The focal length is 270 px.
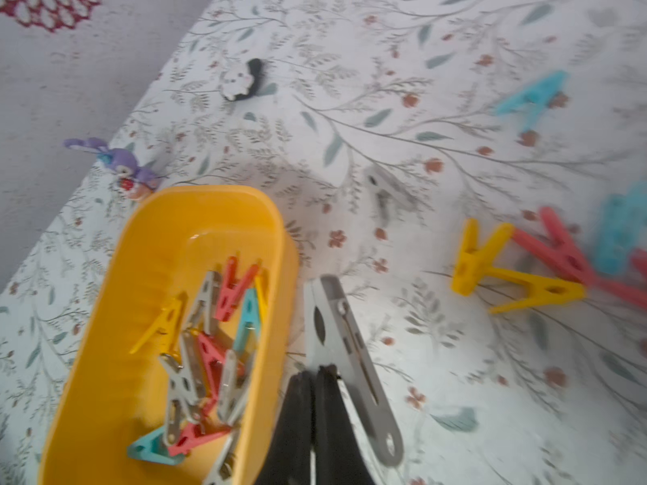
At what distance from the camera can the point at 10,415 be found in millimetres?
296

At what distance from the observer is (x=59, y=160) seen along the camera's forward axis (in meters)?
0.42

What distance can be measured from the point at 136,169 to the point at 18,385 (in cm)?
27.4

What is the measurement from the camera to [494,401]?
18.7 centimetres

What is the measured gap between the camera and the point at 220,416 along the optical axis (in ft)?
0.71

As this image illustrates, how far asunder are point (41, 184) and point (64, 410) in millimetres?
389

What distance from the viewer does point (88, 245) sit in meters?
0.34

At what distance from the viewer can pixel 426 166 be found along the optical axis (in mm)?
249

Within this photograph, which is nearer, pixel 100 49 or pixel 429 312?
pixel 429 312

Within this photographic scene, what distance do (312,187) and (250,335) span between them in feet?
0.47

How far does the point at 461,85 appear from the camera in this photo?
0.862 feet

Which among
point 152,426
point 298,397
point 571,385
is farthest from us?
point 152,426

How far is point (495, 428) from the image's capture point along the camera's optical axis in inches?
7.18

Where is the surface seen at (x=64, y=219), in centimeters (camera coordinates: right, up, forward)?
(-37.3, 3.1, 37.5)

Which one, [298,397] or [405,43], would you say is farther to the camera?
[405,43]

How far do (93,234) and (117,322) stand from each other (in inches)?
7.33

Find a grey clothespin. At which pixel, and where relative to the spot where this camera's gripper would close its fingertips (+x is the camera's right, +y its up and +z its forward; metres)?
(343,356), offset (0.010, 0.015, -0.008)

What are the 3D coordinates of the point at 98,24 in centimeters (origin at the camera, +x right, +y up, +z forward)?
(-34.0, 30.7, 39.1)
